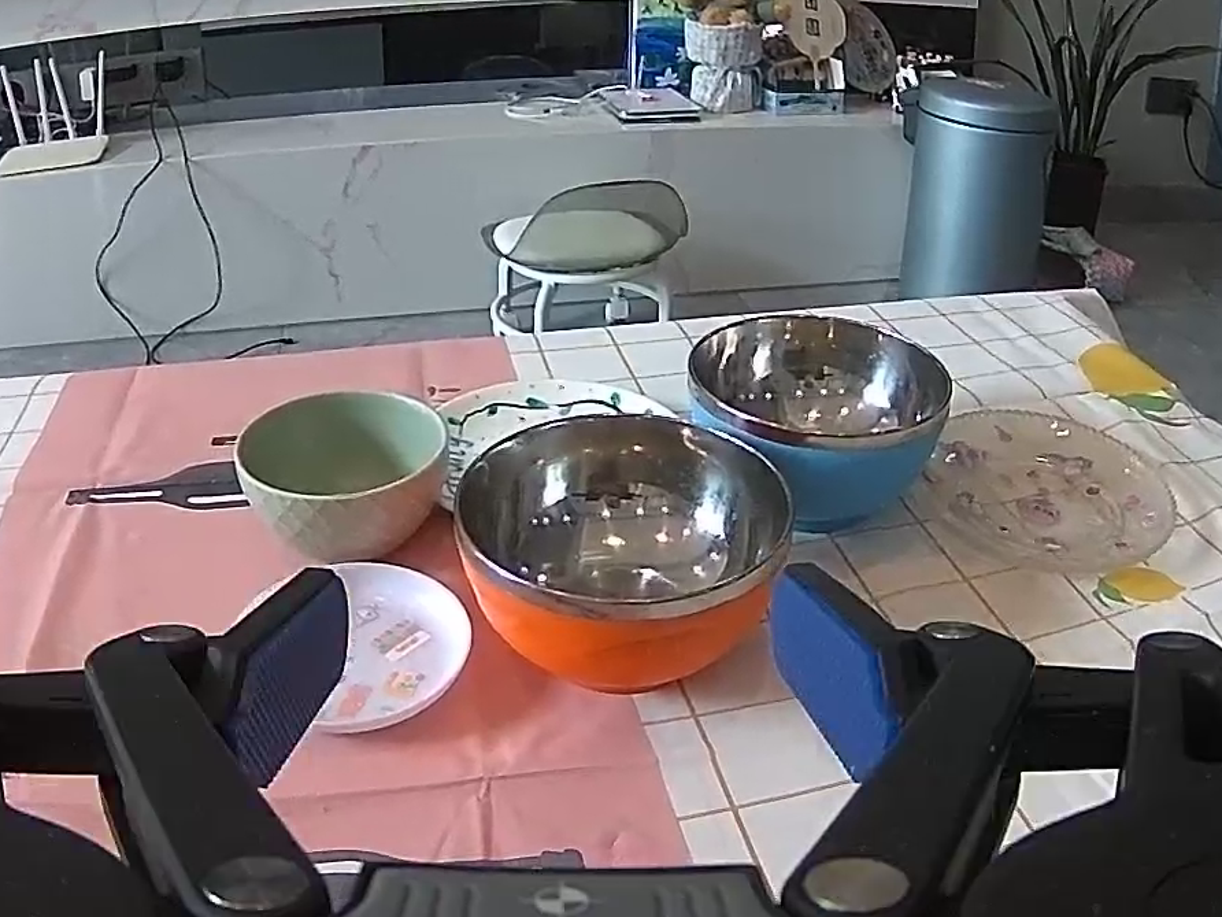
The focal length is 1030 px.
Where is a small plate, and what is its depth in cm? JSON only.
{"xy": [1036, 488], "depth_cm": 47.6}
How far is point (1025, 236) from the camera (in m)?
1.544
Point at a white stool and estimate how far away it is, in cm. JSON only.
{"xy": [603, 235], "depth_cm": 143.4}
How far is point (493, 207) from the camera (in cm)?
160.4
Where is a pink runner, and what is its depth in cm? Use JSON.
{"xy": [519, 766], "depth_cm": 33.4}
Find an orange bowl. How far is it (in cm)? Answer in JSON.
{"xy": [603, 655], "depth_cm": 33.1}
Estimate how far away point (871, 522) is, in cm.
46.5
